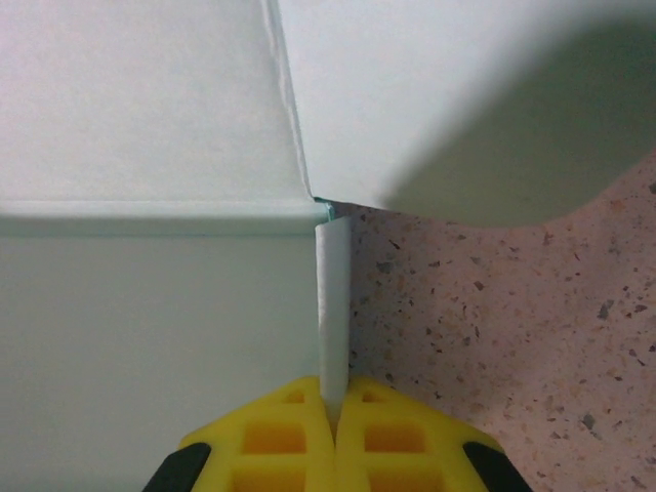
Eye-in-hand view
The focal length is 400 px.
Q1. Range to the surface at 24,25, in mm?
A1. ~124 millimeters

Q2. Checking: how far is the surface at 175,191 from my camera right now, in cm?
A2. ~12.1 centimeters

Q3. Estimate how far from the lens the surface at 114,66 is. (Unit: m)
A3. ~0.121 meters

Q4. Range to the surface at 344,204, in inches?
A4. ~4.7 inches

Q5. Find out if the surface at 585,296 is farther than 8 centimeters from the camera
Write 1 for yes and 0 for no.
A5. 1

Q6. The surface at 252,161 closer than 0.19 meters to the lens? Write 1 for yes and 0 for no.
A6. 1

